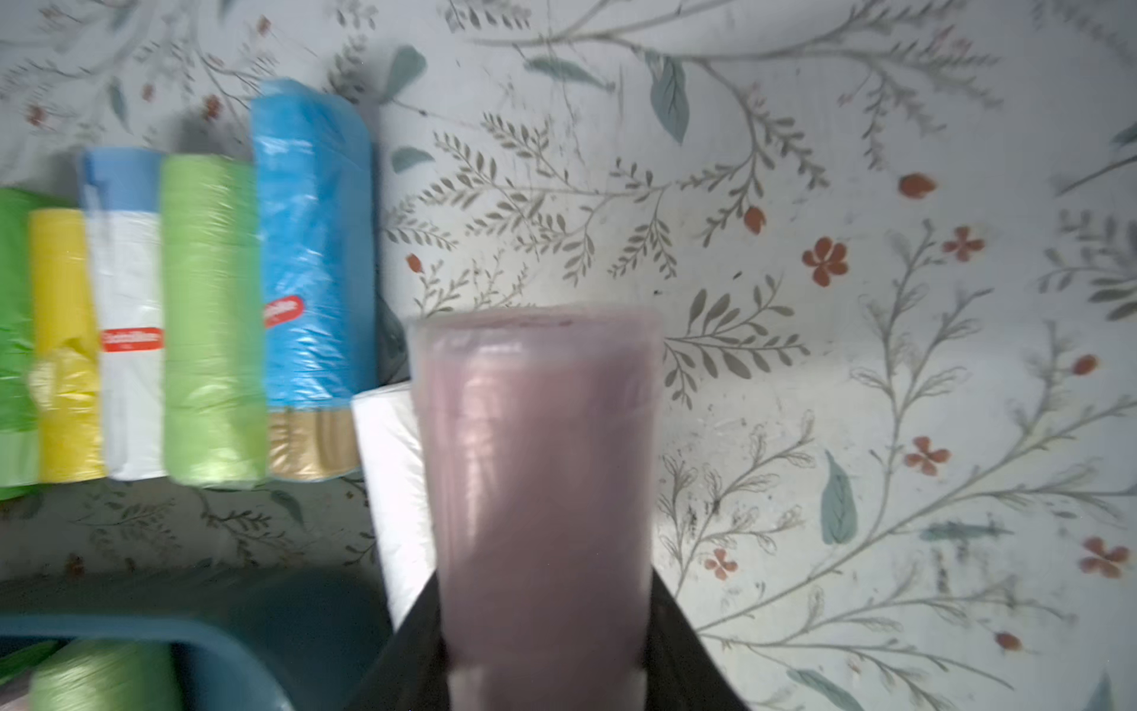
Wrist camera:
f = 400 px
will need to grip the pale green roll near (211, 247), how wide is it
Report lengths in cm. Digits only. 4.4
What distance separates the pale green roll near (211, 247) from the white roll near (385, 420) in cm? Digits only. 10.4
